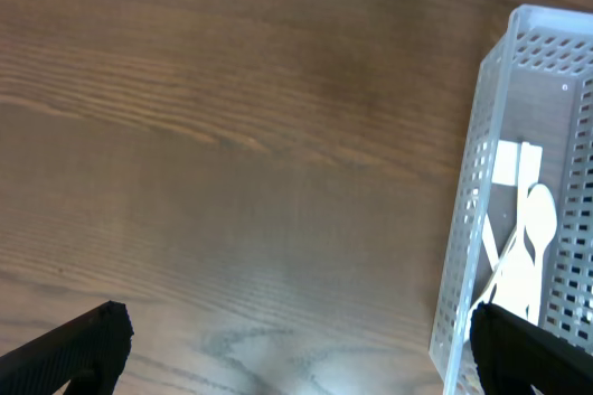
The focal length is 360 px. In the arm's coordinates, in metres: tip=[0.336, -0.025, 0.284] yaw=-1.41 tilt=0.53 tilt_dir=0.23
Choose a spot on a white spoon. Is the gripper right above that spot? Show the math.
White spoon: at (540, 209)
Where the gripper would land: (304, 245)
Error right in the picture ≈ 0.242 m
Error up in the picture ≈ 0.039 m
Picture right, in the arm's axes = (cos(yaw), sin(yaw)) = (cos(-1.41), sin(-1.41)) = (0.160, -0.987)
Picture up, in the arm's axes = (-sin(yaw), cos(yaw)) = (0.987, 0.160)
Move = error right × picture right + error up × picture up = 0.242 × (0.160, -0.987) + 0.039 × (0.987, 0.160) = (0.077, -0.233) m
New position = tip + move = (0.336, -0.025) + (0.077, -0.233) = (0.413, -0.258) m
Distance to move = √(0.077² + (-0.233)²) = 0.245 m
Lined up (within 0.02 m)? 0.245 ≥ 0.02, so no
